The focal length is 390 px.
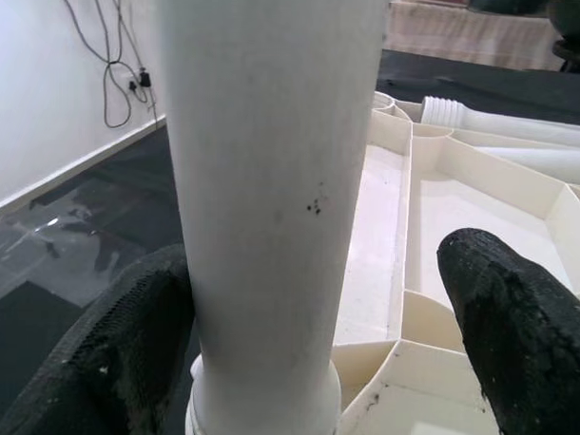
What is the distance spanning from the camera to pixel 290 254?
70 millimetres

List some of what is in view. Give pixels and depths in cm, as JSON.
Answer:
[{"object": "leg", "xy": [272, 179], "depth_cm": 6.2}]

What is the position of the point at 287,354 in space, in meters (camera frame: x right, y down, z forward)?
(0.000, 0.029, 0.082)

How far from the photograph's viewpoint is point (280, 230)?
0.219 feet

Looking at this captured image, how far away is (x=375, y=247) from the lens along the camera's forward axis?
241 millimetres

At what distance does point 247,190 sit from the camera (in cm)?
6.2

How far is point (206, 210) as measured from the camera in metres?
0.07

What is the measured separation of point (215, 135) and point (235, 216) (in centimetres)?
1.4

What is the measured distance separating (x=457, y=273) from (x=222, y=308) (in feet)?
0.18

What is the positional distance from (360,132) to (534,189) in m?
0.27

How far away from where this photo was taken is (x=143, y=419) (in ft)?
0.22

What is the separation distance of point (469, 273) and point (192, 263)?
0.06 meters

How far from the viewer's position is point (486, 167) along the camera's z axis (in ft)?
0.96

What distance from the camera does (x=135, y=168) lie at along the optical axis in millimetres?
320

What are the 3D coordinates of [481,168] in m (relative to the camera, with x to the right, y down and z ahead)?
(0.148, -0.038, 0.294)

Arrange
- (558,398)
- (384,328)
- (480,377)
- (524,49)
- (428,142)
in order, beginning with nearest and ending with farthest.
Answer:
(558,398) → (480,377) → (384,328) → (428,142) → (524,49)

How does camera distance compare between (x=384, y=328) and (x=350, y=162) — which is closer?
(x=350, y=162)

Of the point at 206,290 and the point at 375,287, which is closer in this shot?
the point at 206,290
